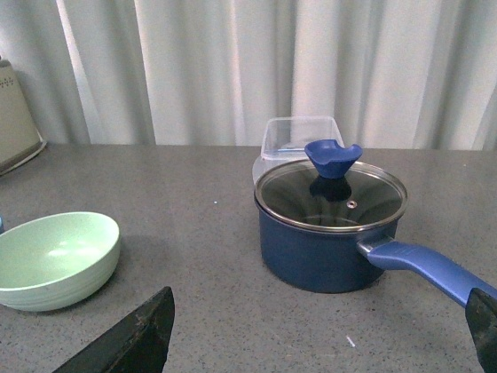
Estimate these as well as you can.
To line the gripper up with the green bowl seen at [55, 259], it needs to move 11 inches left.
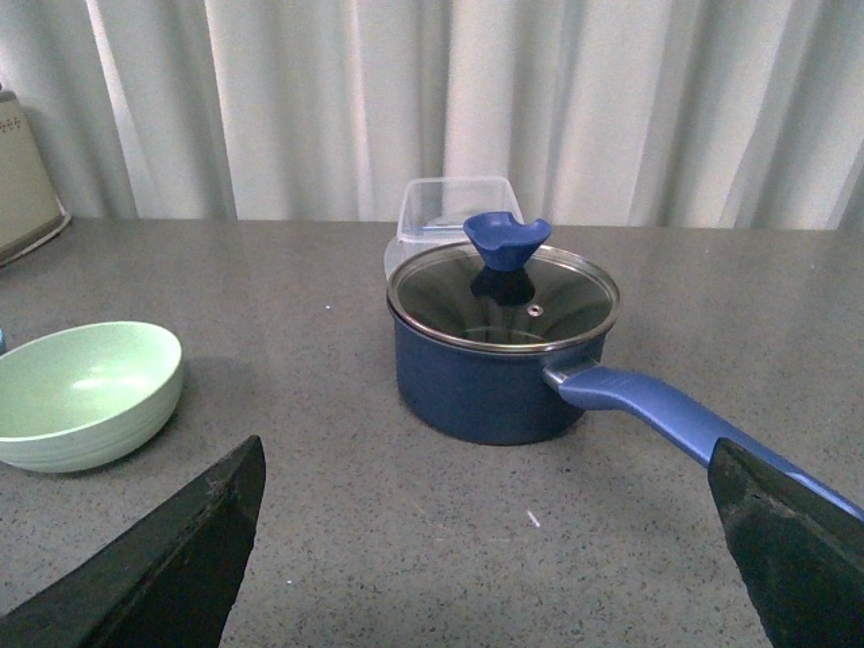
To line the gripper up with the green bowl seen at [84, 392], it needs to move 11 inches left.
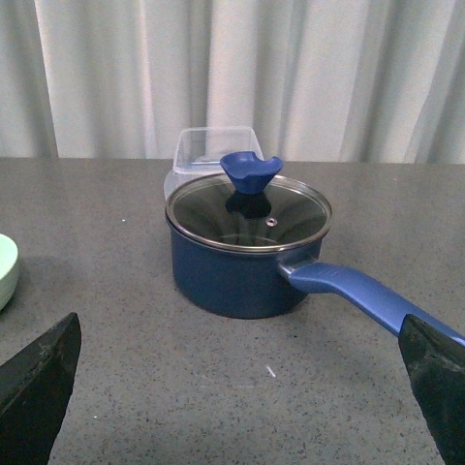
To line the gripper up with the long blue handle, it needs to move 4 inches right.
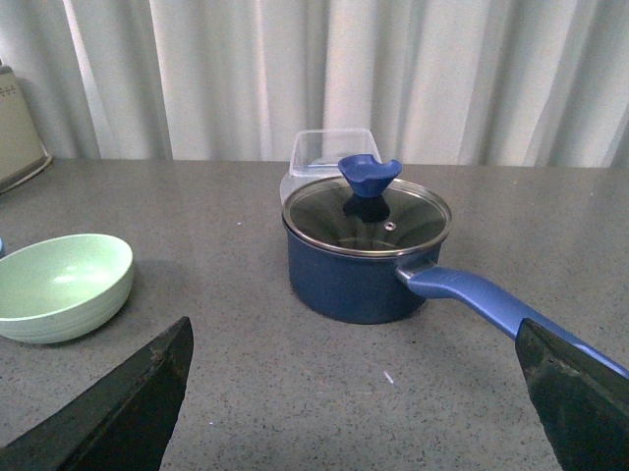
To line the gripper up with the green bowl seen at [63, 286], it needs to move 11 inches left.
